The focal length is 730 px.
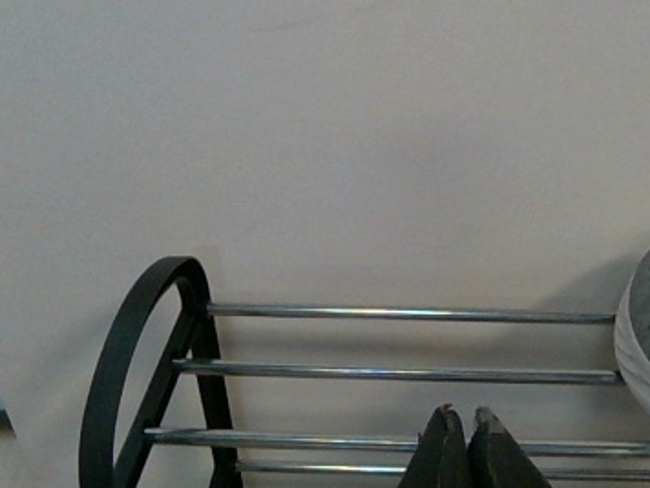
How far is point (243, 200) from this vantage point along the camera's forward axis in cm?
49.1

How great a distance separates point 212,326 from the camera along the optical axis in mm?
505

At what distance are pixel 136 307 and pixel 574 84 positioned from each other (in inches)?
10.93

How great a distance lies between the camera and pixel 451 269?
0.496 m

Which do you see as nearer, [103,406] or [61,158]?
[103,406]

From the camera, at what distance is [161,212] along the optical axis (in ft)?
1.656

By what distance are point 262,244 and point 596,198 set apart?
0.225 m

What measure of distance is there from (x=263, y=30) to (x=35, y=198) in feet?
0.658

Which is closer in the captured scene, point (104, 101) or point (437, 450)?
point (437, 450)

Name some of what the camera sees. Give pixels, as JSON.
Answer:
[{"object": "rack", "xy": [360, 373]}]

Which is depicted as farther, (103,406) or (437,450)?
(103,406)

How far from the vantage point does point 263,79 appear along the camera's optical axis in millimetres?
447

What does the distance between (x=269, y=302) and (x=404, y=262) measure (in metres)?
0.105

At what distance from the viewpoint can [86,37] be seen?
1.469 ft

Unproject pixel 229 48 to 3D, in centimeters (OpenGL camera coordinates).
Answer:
(-5.5, 11.4, -44.0)

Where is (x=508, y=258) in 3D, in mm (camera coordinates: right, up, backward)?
(125, -10, -486)

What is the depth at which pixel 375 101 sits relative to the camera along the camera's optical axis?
1.457 feet

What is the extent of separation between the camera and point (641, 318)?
0.379 m
